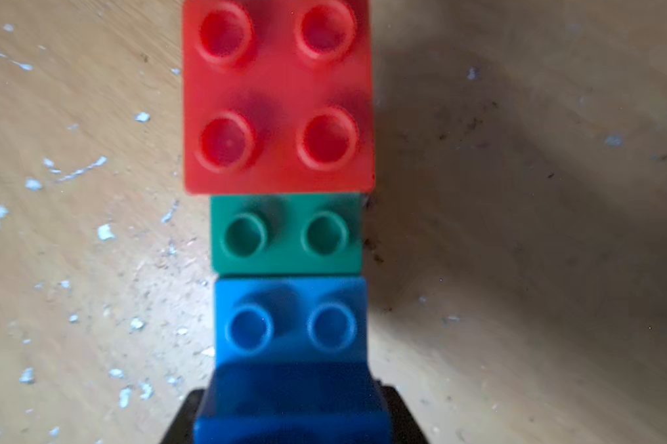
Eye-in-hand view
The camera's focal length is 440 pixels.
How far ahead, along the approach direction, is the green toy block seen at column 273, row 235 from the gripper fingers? 0.3 in.
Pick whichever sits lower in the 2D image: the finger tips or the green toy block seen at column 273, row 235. The finger tips.
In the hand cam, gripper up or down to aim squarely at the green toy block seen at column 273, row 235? Up.
